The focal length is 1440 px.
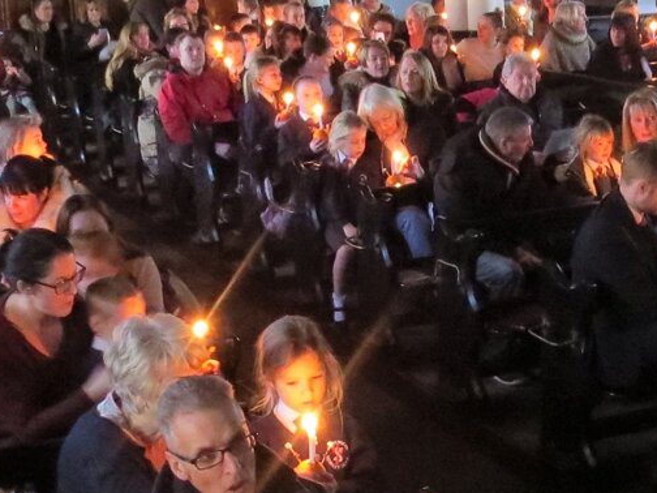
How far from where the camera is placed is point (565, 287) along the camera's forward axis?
500 cm

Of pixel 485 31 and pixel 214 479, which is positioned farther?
pixel 485 31

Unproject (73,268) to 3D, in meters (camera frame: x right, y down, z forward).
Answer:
(-0.69, 0.06, 3.98)

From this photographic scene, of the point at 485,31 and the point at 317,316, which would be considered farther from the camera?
the point at 485,31

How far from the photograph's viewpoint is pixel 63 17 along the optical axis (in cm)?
1645

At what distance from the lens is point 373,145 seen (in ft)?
22.9

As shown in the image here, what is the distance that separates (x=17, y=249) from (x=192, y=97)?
18.0 feet

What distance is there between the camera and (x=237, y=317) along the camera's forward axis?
7.68 m

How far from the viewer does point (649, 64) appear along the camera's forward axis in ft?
38.5

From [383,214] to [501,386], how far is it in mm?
969

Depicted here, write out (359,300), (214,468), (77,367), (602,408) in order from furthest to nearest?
1. (359,300)
2. (602,408)
3. (77,367)
4. (214,468)

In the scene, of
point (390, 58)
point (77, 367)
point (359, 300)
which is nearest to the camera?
point (77, 367)

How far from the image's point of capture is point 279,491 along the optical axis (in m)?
2.79

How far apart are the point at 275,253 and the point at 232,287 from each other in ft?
1.15

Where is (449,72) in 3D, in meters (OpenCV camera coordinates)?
(0.89, -1.28, 10.64)

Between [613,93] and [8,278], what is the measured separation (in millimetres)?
6295

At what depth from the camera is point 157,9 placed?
13.2 metres

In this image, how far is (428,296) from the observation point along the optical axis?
669 cm

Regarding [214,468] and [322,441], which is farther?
[322,441]

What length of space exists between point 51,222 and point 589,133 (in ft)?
7.57

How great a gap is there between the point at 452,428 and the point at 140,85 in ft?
18.7

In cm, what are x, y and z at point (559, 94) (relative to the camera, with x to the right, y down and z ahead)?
(155, -101, 959)

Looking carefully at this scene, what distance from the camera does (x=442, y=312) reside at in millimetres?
5995
